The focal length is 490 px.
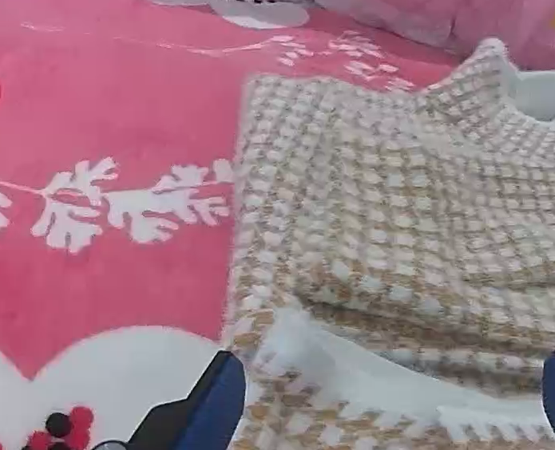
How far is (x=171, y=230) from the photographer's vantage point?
0.243 m

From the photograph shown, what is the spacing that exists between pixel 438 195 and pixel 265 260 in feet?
0.331

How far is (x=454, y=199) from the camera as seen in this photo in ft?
0.824

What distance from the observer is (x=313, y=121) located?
27.6 cm

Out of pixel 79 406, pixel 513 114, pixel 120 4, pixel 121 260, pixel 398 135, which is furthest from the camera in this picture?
pixel 120 4

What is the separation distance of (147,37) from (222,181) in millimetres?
204

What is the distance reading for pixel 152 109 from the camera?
316 millimetres

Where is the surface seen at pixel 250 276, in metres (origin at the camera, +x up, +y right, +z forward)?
(-0.022, -0.012, 0.210)

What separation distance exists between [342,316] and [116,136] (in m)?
0.179

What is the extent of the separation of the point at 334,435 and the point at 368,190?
0.397ft

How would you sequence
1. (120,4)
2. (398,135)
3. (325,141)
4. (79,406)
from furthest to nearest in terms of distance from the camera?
(120,4) > (398,135) > (325,141) > (79,406)

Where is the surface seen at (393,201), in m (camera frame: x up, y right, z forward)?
(0.012, 0.057, 0.239)

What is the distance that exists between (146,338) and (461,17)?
1.574 ft

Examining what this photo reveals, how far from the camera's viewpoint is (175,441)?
0.267 ft

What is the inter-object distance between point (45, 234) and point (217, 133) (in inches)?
5.15

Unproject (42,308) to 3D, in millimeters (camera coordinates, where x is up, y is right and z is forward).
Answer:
(-35, -105, 196)

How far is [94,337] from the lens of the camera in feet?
0.632

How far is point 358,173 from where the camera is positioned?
0.804 feet

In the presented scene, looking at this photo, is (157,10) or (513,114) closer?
(513,114)

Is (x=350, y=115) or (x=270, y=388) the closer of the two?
(x=270, y=388)

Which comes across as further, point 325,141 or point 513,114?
point 513,114

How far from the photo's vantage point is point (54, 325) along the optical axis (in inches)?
7.57

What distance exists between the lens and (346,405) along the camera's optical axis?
181mm
